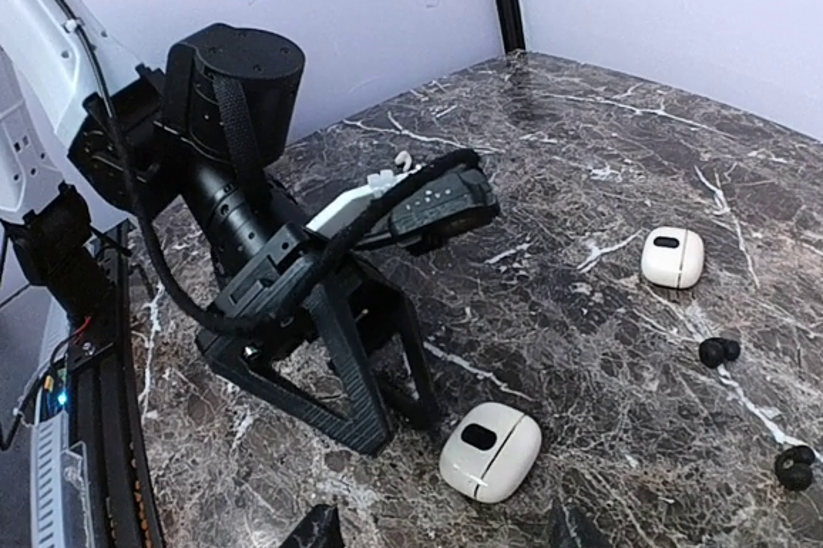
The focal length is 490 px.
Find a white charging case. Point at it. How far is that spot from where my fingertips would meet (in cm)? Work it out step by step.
Where the fingertips would meet: at (443, 528), depth ≈ 9.4 cm
White charging case: at (489, 456), depth ≈ 23.2 cm
Ahead = object depth - fingertip depth = 23.2 - 9.4 = 13.8 cm
Right of the fingertips ≈ 2.3 cm
Down from the fingertips ≈ 3.6 cm
Total distance = √(ahead² + right² + down²) = √(13.8² + 2.3² + 3.6²) = 14.4 cm
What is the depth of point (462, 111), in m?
0.614
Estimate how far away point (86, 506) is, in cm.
26.2
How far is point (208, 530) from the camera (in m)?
0.246
